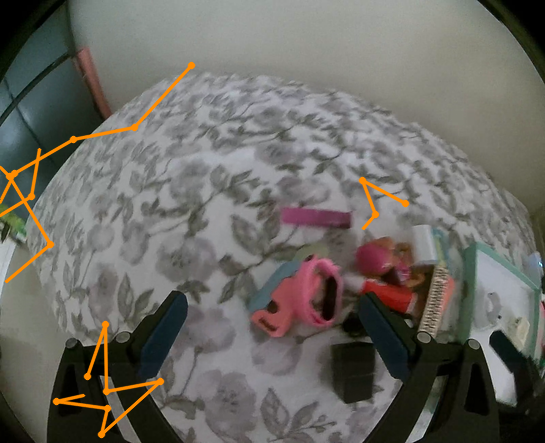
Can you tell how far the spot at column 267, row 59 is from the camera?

414 millimeters

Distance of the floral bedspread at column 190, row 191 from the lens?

259 millimeters

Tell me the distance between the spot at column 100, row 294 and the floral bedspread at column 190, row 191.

188 millimeters

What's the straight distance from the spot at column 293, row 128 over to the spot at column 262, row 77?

272 millimeters

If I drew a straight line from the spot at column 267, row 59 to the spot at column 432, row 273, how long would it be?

591 millimeters

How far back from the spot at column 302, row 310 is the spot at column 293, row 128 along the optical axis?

153 millimeters

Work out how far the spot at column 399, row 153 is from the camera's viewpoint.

290 millimeters

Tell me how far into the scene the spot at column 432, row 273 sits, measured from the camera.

172 millimeters

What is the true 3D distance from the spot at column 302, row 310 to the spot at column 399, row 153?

305 millimeters

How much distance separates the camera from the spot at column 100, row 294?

194 millimeters

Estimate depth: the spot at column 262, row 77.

436 millimeters

